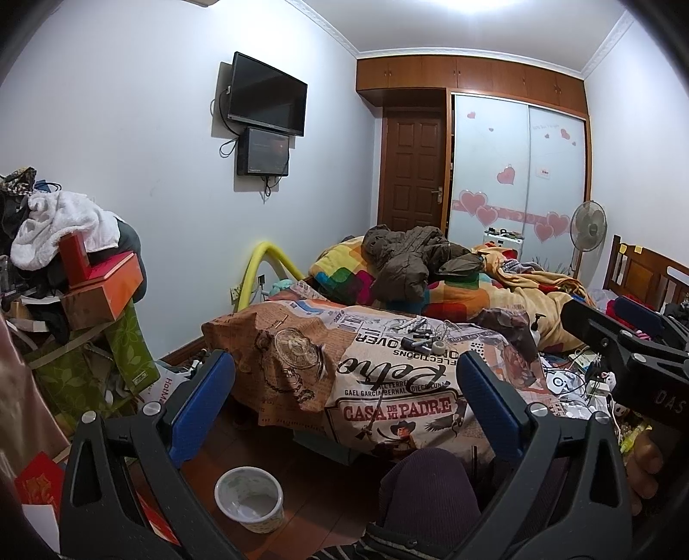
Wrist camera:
Say how much deeper the brown jacket at (409,263) sits than the printed bedcover at (388,388).
(1) 0.33 metres (2) 0.16 metres
Answer: 1
Say how much deeper point (380,108) sits than point (399,90).
(1) 1.35 metres (2) 0.64 metres
Answer: 2
Say how much deeper point (510,212) sits than point (132,286).
(1) 1.55 metres (2) 0.76 metres (3) 3.17 metres (4) 0.37 metres
Answer: 1
If I'm looking through this camera, how far away is point (457,166)?
(1) 2.23 metres (2) 4.62 metres
Answer: 1
From the viewpoint of this shot, is point (490,93) under 0.9 metres away?
(1) No (2) Yes
Answer: 1
